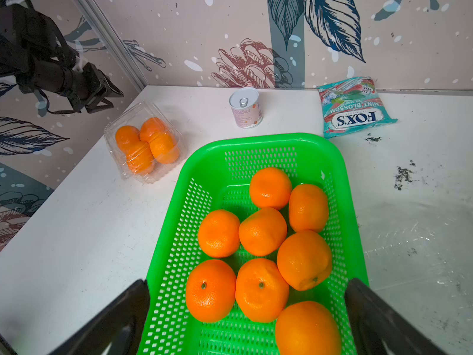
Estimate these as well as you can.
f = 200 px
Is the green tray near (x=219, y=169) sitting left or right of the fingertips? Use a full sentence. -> Compared with the jaws, the green tray near (x=219, y=169) is off to the left.
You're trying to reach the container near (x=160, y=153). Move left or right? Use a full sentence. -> Relative to the gripper, the container near (x=160, y=153) is on the left.
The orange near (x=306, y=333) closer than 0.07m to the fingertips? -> No
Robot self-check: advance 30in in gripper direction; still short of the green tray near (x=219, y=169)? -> No
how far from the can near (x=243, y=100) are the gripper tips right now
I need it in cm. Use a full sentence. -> From the end effector fingertips to the can near (x=243, y=100) it is 44.3cm.
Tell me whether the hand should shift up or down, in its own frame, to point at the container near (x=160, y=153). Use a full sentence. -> In gripper coordinates, pointing straight at the container near (x=160, y=153) requires the gripper to move down.
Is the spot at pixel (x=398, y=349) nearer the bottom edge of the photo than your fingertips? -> Yes.
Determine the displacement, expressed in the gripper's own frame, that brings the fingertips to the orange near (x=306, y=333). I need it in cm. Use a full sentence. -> In the end effector's own frame, reaching the orange near (x=306, y=333) takes a move of 6.5cm right, 15.8cm down and 6.3cm forward.
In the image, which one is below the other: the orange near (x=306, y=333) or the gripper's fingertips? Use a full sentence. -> The orange near (x=306, y=333) appears below the gripper's fingertips in the image.
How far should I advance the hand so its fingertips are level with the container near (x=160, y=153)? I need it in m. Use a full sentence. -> The axial distance from the jaws to the container near (x=160, y=153) is 0.365m.
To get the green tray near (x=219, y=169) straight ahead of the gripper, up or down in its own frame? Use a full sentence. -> In the end effector's frame, the vertical direction toward the green tray near (x=219, y=169) is down.
